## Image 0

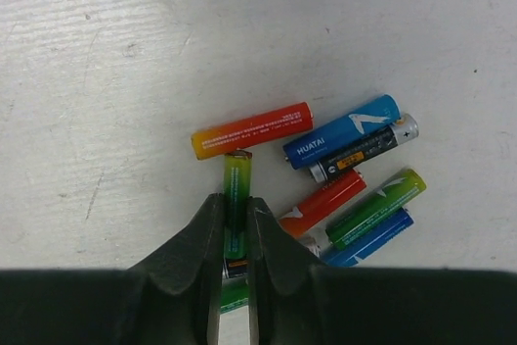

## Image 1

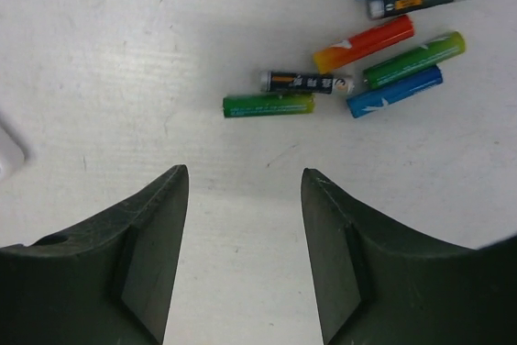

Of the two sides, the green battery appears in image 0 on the right.
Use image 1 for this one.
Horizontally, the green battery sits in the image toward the right.
